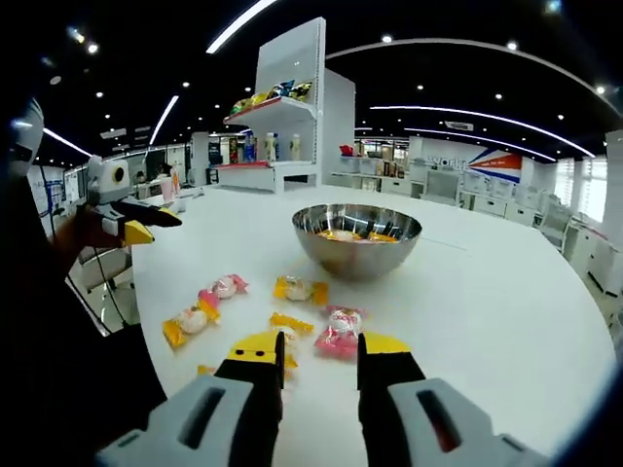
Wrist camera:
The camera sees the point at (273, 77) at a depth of 124.8 cm.
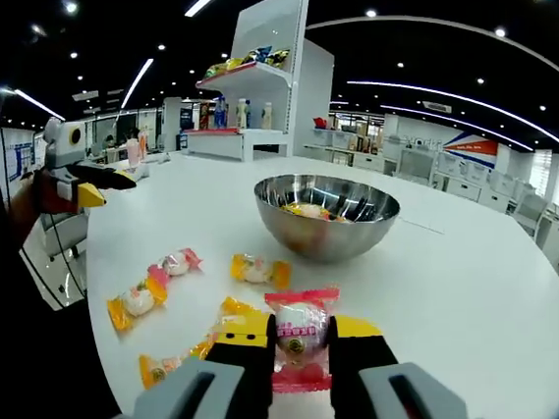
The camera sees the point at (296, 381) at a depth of 7.4 cm.
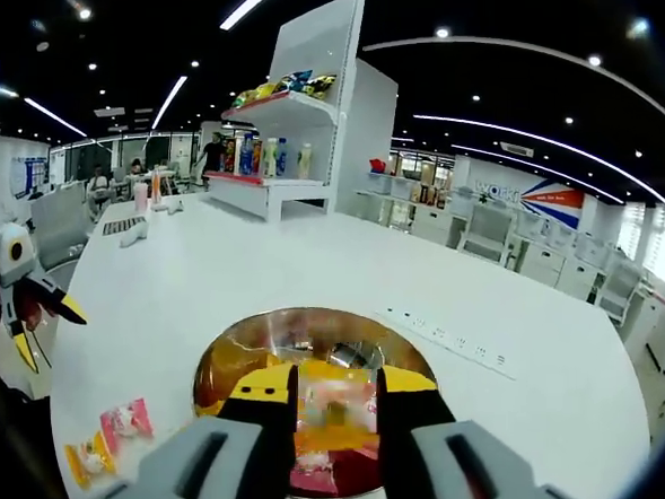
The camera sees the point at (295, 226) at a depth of 91.6 cm.
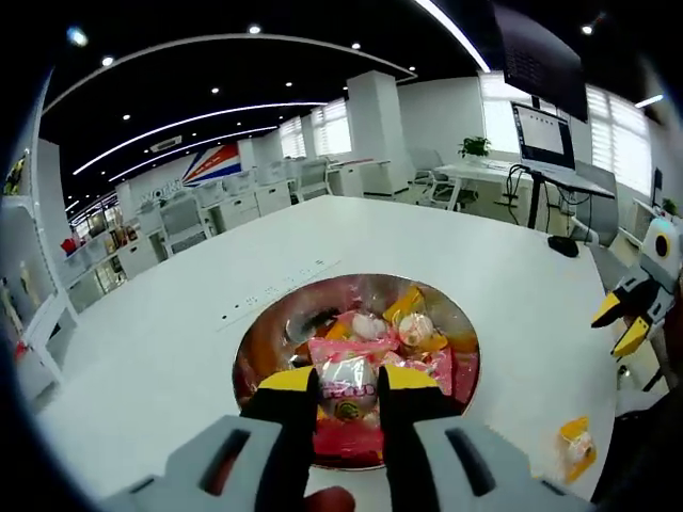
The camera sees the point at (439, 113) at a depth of 370.6 cm.
